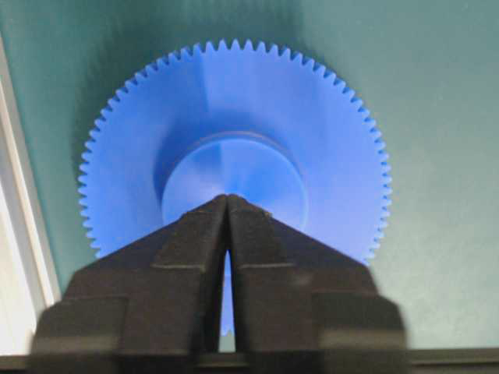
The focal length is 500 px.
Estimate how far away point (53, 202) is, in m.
0.213
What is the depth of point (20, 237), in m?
0.194
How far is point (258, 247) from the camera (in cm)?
11.1
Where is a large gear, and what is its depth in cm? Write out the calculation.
Pixel: (234, 147)
Opposite edges: (86, 146), (385, 153)
Size in the image = √((385 - 86)² + (153 - 146)²) = 299 px
Real size ≈ 11.8 cm
Distance = focal length × real size / size in the image = 500 × 11.8 / 299 = 19.7 cm
